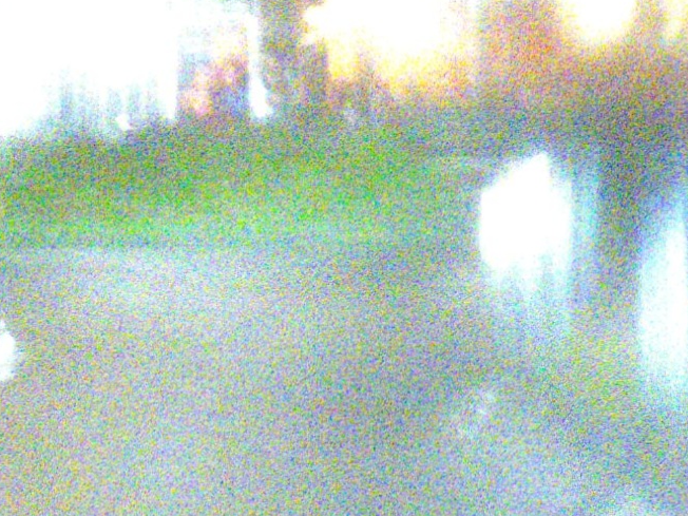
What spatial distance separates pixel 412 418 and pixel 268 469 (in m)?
1.97

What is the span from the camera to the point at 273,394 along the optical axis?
1668cm

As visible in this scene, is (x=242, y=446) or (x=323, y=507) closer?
(x=323, y=507)

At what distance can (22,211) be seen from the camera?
32080 millimetres

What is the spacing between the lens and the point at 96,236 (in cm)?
3153

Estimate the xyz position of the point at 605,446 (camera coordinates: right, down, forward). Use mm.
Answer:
(1055, 757, 14675)

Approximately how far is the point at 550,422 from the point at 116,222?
16.4m

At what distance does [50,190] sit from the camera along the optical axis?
31945mm

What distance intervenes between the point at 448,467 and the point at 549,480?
390 mm

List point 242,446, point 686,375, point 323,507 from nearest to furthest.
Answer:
point 323,507, point 242,446, point 686,375

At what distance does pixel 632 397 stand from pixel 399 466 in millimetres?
2439

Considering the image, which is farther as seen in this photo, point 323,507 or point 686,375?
point 686,375

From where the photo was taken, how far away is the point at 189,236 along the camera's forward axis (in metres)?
31.6

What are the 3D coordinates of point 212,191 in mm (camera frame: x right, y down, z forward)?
(-1165, -584, 32089)

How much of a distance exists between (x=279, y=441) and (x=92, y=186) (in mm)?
18300

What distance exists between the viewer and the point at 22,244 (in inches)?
1252

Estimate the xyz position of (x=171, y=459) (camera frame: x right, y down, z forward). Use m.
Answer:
(-0.65, 0.75, 13.58)

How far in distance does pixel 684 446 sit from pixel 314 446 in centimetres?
147

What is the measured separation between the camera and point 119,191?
32.0 m

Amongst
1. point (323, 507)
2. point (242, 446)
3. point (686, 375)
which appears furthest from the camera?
point (686, 375)

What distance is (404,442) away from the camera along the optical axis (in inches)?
579

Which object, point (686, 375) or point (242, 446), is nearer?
point (242, 446)

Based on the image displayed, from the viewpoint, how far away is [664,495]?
13315mm
